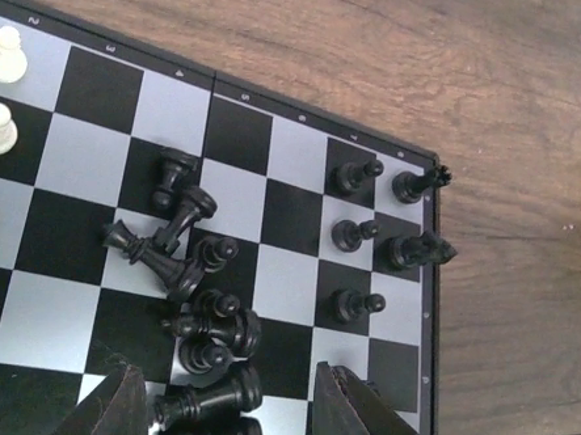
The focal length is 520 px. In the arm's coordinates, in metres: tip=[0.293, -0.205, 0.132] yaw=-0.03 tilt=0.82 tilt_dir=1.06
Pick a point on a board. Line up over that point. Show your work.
Board: at (101, 98)
Spot straight below the gripper: (104, 379)
Offset right in the picture ≈ -0.007 m
Offset up in the picture ≈ 0.110 m
Picture right, in the arm's axes = (cos(yaw), sin(yaw)) = (cos(-0.03), sin(-0.03)) = (1.000, -0.030)
Picture up, in the arm's axes = (-sin(yaw), cos(yaw)) = (0.030, 1.000)
Move = offset right · picture right + offset up · picture up = -0.007 · (1.000, -0.030) + 0.110 · (0.030, 1.000) = (-0.004, 0.110) m
Goal = tip + move = (0.293, -0.205) + (-0.004, 0.110) = (0.289, -0.095) m
Length of the move = √((-0.004)² + 0.110²) = 0.110 m
Already lined up (within 0.02 m)? 0.110 ≥ 0.02, so no
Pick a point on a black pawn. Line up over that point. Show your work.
Black pawn: at (411, 186)
Spot straight below the gripper: (104, 379)
Offset right in the picture ≈ 0.149 m
Offset up in the picture ≈ 0.090 m
Picture right, in the arm's axes = (cos(yaw), sin(yaw)) = (cos(-0.03), sin(-0.03)) = (1.000, -0.030)
Picture up, in the arm's axes = (-sin(yaw), cos(yaw)) = (0.030, 1.000)
Move = offset right · picture right + offset up · picture up = 0.149 · (1.000, -0.030) + 0.090 · (0.030, 1.000) = (0.152, 0.086) m
Goal = tip + move = (0.293, -0.205) + (0.152, 0.086) = (0.445, -0.119) m
Length of the move = √(0.152² + 0.086²) = 0.175 m
Already lined up (within 0.02 m)? 0.175 ≥ 0.02, so no
